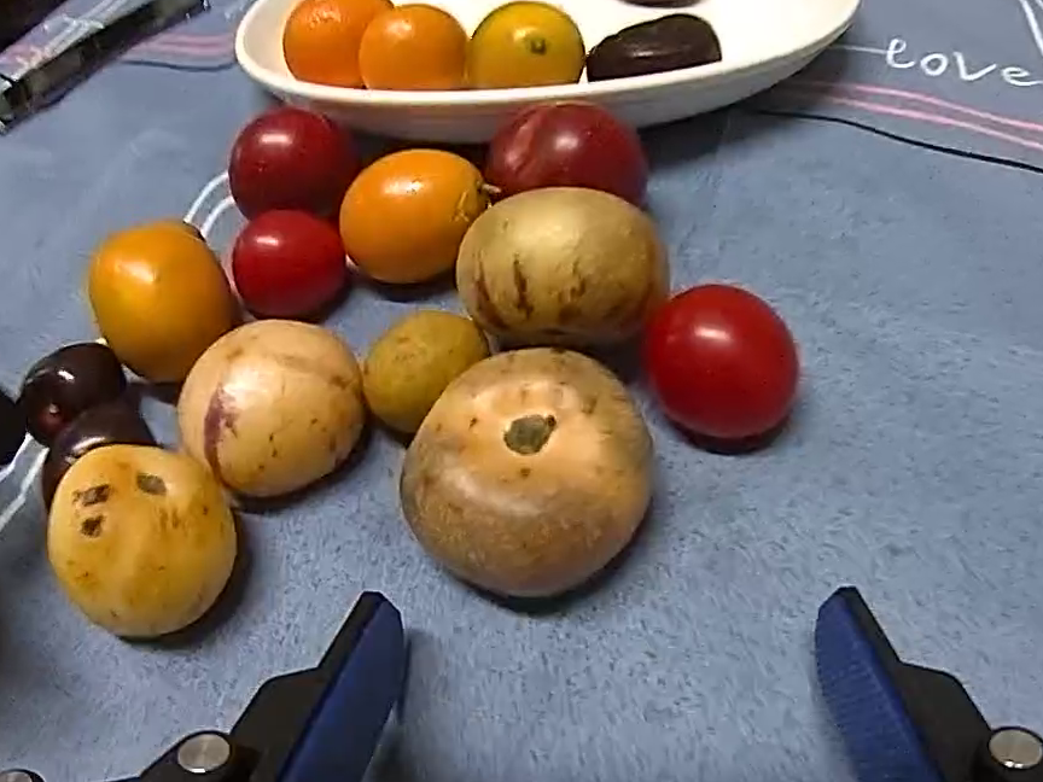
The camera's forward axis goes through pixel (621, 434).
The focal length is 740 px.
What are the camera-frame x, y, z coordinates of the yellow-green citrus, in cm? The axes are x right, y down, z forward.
(-2.6, -10.8, 20.0)
